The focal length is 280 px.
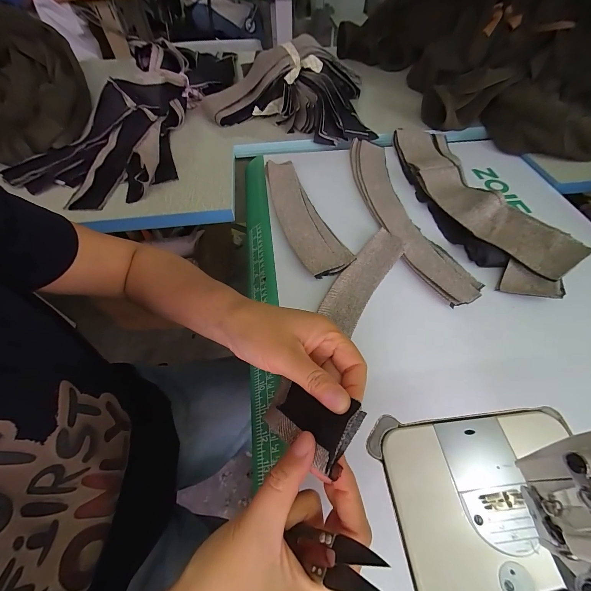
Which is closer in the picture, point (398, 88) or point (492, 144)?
point (492, 144)

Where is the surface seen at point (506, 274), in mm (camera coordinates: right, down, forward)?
(272, -27, 368)

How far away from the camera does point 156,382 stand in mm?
438

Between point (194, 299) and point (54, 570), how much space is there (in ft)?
0.783

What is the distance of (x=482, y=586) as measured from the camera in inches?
8.25

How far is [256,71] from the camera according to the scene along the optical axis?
63.9 cm

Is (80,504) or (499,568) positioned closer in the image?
(499,568)

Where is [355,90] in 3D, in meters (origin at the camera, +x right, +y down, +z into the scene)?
(0.141, -0.485, 0.674)

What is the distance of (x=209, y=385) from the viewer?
17.69 inches

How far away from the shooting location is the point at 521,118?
1.750ft

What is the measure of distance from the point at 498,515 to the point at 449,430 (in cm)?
6.6

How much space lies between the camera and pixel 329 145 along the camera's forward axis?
0.572 meters

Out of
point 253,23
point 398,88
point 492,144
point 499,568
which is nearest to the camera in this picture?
point 499,568

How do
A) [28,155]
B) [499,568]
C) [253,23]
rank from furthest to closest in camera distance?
[253,23] > [28,155] > [499,568]

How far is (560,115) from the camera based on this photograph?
0.487 m

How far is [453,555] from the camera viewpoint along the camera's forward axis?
220 millimetres

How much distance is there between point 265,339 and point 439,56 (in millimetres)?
811

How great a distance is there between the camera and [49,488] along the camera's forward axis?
0.229 m

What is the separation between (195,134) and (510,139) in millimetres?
646

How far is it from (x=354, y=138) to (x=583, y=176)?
40.9 cm

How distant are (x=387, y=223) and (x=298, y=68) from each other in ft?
1.395

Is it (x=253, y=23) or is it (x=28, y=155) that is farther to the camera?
(x=253, y=23)

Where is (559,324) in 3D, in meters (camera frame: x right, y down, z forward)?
(0.313, 0.034, 0.337)
